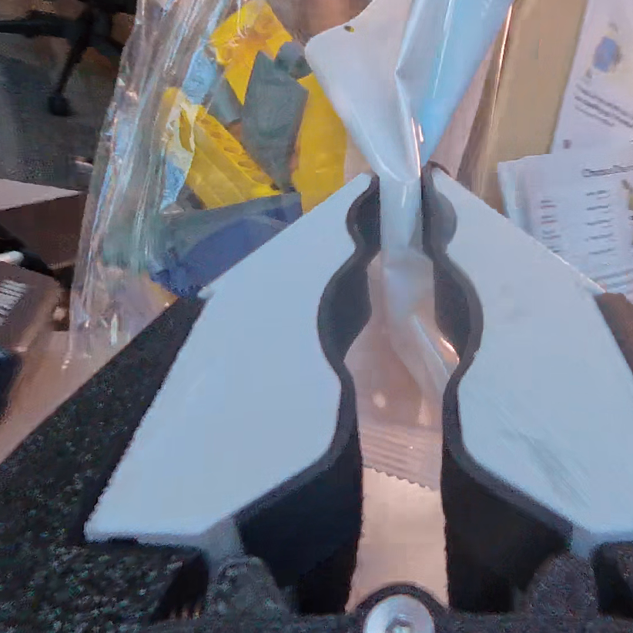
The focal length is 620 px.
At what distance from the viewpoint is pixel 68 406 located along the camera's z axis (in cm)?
8.5

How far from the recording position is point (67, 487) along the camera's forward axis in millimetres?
76

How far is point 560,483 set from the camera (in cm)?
6.8

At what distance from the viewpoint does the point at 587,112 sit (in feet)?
1.378

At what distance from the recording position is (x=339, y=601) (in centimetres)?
37.5

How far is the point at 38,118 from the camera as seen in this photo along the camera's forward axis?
204.7 centimetres

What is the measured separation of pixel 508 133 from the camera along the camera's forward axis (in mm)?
393
